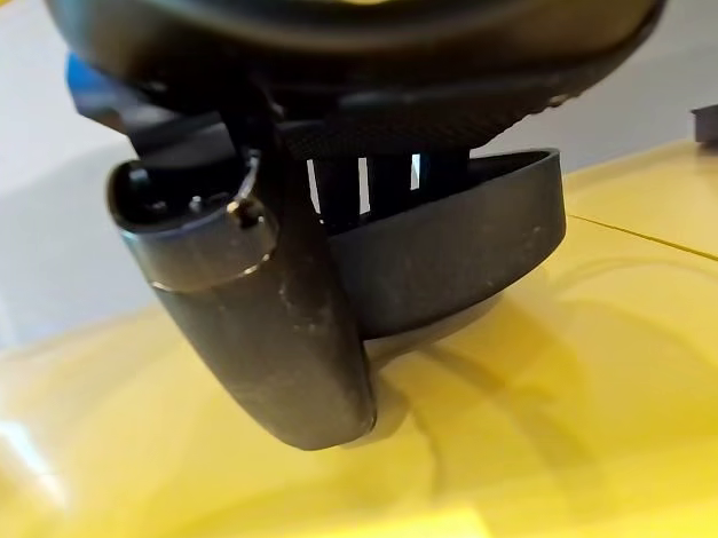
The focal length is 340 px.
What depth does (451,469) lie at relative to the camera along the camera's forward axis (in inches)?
3.42

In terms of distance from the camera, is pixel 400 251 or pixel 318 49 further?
pixel 400 251

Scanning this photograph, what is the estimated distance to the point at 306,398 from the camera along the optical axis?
0.071 m

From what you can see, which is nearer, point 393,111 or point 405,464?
point 393,111

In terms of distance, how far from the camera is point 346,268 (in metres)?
0.078

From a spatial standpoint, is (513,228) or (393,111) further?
(513,228)

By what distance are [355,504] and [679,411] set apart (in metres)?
0.083

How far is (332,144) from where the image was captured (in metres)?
0.069

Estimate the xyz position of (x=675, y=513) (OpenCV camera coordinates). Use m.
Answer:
(0.060, 0.047, 0.063)

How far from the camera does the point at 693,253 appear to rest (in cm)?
14.7

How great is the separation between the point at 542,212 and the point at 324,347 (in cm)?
6.4

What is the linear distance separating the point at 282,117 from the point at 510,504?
0.092 metres

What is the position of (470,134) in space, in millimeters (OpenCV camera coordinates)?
(22, -27, 71)

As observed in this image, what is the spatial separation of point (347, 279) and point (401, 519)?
0.190 feet

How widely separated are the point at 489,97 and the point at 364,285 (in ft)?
0.142

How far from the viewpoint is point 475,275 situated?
0.275 feet

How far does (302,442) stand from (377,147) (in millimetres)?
67

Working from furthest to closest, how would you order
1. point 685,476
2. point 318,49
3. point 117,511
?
point 117,511, point 685,476, point 318,49

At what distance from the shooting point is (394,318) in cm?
8.3

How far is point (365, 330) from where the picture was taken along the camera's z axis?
3.26 inches

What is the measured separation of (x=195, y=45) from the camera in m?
0.045

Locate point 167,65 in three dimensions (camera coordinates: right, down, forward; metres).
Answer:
(-0.026, -0.027, 0.047)

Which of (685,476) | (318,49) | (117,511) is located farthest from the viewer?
(117,511)
